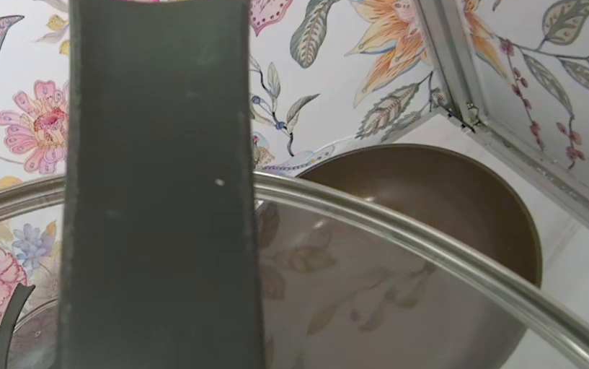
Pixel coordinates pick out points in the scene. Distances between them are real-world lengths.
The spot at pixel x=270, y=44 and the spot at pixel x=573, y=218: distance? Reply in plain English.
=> That's roughly 370 millimetres.
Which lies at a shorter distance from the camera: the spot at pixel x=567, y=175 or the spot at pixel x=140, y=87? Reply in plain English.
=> The spot at pixel x=140, y=87, by the look of it.
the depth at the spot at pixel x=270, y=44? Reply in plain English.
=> Depth: 657 millimetres.
